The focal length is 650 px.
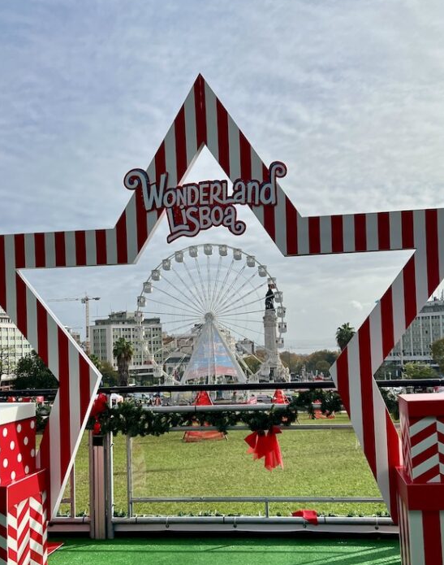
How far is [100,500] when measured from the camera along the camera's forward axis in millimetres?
5539

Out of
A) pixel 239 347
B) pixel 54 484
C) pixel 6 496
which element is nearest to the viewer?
pixel 6 496

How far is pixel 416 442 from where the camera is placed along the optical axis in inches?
157

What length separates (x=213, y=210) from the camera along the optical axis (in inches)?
201

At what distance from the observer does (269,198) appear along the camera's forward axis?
200 inches

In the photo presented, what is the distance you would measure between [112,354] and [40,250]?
59795mm

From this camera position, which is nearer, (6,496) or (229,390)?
(6,496)

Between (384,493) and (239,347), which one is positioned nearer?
(384,493)

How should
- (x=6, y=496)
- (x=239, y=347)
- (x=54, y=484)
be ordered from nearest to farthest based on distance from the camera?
1. (x=6, y=496)
2. (x=54, y=484)
3. (x=239, y=347)

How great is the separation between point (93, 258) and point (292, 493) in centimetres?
278

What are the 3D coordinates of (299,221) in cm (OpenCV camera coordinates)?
(61, -48, 508)

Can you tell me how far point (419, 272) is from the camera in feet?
15.9

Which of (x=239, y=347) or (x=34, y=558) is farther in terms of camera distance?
(x=239, y=347)

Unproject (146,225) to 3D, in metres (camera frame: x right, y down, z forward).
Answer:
(-0.61, -0.46, 5.21)

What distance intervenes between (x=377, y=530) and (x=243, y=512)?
1.22 meters

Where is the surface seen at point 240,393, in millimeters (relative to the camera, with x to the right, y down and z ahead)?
(203, 1201, 7044)

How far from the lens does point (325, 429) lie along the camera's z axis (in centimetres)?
549

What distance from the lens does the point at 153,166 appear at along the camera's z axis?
526 centimetres

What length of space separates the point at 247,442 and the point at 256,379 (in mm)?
16699

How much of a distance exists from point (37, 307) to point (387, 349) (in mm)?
2808

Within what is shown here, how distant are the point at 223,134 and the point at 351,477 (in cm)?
327

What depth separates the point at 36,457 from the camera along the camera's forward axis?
16.5 feet

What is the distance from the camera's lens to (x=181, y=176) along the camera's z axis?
17.2 ft
